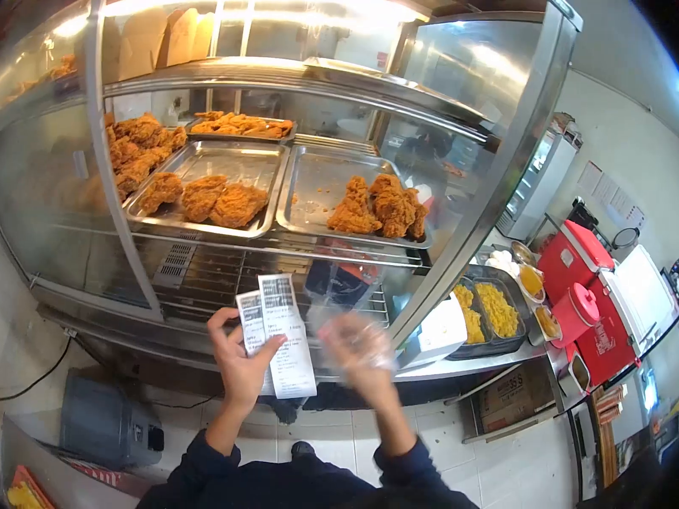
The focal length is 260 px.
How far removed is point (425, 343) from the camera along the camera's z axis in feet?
1.866

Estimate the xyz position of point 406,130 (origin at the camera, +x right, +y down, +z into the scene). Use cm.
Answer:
(52.7, -94.6, 180.4)

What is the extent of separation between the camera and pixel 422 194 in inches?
33.17

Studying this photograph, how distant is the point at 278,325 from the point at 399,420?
0.699 ft

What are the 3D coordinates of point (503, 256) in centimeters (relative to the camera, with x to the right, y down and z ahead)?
(83.7, 0.7, 114.3)

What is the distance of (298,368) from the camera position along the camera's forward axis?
12.89 inches

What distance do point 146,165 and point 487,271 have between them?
1226mm

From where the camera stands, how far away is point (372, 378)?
289 millimetres

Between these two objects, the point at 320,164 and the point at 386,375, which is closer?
the point at 386,375

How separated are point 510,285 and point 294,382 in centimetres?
102.6

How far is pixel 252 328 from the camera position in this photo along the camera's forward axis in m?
0.318

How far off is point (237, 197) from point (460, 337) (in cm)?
60.8

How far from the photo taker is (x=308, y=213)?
0.439 meters

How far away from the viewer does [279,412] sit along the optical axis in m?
0.970

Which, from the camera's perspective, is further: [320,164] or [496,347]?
[496,347]

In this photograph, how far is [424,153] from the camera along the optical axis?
131.7 cm

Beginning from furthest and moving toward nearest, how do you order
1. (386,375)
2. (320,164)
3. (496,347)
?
(496,347) > (320,164) > (386,375)

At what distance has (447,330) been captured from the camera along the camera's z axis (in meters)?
0.602

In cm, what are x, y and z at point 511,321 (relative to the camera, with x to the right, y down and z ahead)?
(66.6, 25.1, 82.7)

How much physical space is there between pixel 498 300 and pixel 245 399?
952 mm

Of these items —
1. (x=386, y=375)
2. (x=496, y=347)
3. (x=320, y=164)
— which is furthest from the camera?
(x=496, y=347)

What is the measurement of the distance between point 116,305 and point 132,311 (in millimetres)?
41
